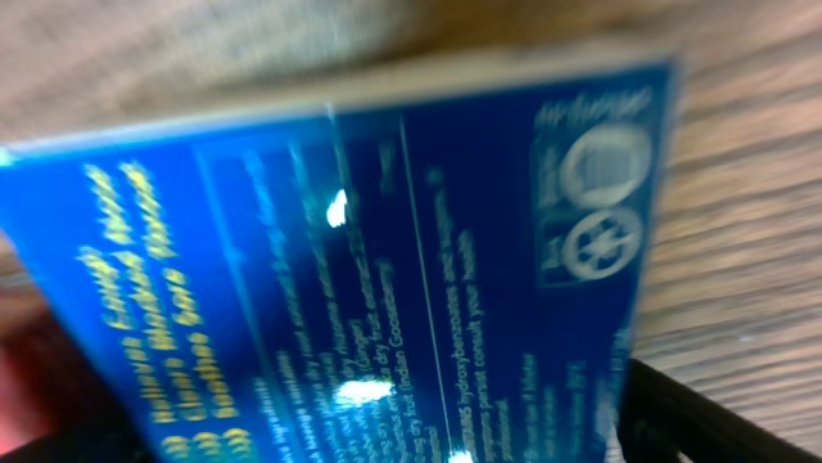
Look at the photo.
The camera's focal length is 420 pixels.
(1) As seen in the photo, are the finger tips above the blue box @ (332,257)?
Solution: no
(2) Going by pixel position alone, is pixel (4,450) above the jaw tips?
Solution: no
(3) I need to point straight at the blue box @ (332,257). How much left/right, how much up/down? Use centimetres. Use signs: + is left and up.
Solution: 1, 5
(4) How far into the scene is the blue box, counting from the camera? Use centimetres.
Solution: 5
